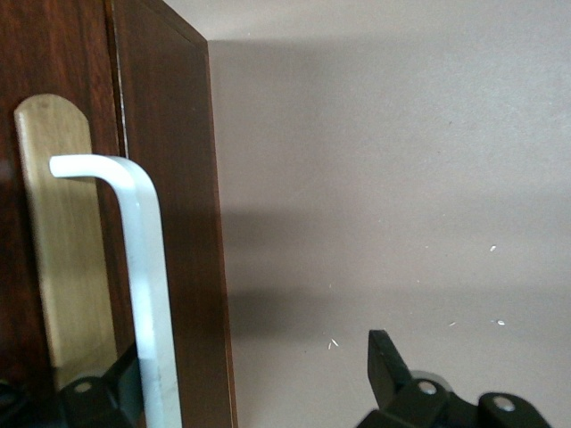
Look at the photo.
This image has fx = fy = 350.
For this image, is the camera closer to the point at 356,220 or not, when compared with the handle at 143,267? No.
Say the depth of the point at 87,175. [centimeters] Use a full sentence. The point at 87,175 is at a depth of 11.4 cm.
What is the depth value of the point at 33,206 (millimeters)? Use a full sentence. In this image, the depth of the point at 33,206 is roughly 109 mm.
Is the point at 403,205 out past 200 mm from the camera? Yes.
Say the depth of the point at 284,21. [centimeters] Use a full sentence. Measured from the camera, the point at 284,21 is 24.5 cm away.
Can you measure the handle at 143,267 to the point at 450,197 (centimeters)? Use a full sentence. The distance from the handle at 143,267 to the point at 450,197 is 20.7 cm.
